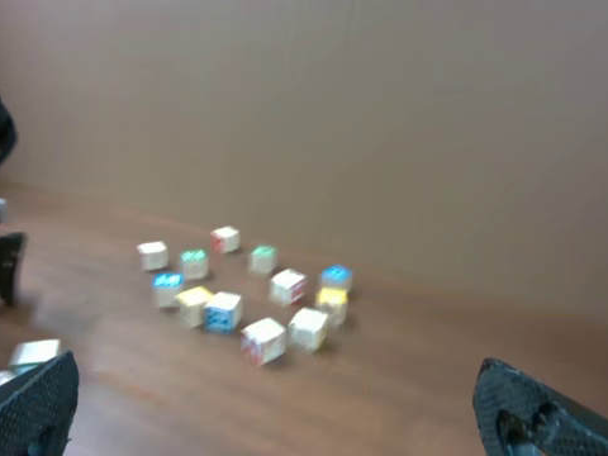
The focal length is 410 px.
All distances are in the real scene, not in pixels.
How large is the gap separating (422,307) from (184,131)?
0.478 m

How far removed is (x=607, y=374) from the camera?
450mm

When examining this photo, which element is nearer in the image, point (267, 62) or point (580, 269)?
point (580, 269)

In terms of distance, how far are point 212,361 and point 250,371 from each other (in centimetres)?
4.0

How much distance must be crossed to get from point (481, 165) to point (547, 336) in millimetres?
225

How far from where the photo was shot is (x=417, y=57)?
54.4cm

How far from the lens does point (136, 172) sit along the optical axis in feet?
2.521

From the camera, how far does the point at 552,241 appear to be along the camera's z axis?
1.813ft

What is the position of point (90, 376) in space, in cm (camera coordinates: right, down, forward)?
(-19.7, 13.7, 36.5)

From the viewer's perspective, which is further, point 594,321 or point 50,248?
point 50,248

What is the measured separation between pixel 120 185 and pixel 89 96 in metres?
0.176

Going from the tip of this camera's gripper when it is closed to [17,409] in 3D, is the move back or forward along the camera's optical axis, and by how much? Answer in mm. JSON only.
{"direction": "back", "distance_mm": 25}

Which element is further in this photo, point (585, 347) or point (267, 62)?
point (267, 62)

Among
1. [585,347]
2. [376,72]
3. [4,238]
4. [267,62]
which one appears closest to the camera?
[4,238]

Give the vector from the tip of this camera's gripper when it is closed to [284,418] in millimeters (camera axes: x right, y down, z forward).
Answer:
(-11, 127, 252)

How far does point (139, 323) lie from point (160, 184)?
0.372 meters

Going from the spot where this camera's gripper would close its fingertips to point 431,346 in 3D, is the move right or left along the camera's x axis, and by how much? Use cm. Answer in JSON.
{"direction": "right", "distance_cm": 14.7}

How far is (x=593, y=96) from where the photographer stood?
49.3 centimetres

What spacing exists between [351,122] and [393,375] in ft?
1.154

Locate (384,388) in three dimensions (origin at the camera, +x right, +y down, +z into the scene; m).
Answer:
(0.075, 0.151, 0.393)

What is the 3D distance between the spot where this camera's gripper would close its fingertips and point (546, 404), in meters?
0.053

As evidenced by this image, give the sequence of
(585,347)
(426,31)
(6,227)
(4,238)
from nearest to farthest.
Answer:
(4,238), (585,347), (426,31), (6,227)

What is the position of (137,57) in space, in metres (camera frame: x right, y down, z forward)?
(-0.289, -0.295, 0.690)

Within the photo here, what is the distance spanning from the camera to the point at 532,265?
571 millimetres

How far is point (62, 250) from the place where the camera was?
600 mm

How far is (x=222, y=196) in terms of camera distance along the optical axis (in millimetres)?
714

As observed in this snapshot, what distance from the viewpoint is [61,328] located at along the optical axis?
0.425 meters
